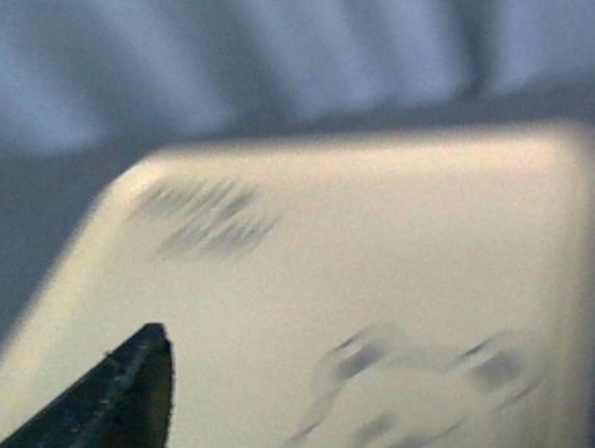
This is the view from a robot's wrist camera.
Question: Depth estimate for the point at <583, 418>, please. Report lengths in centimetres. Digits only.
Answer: 34.3

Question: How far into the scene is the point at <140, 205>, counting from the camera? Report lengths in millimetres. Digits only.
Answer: 561

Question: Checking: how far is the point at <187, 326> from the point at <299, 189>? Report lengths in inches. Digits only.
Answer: 4.6

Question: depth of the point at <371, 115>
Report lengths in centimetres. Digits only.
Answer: 49.7

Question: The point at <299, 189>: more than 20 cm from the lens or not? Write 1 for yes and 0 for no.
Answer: 1

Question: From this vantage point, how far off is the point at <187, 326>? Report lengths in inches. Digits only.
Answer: 18.2

